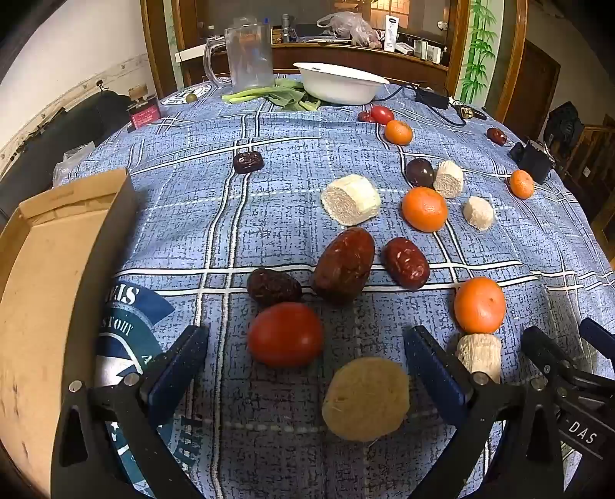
camera range to pixel x=497, y=263 (centimeters)	13.5
pixel x=351, y=81 camera depth (centimeters)	25.1
pixel x=244, y=398 distance to camera (centimeters)	9.2
pixel x=492, y=203 → pixel x=351, y=81 length (centimeters)	23.6
shallower of pixel x=424, y=233 and pixel x=363, y=152	pixel x=424, y=233
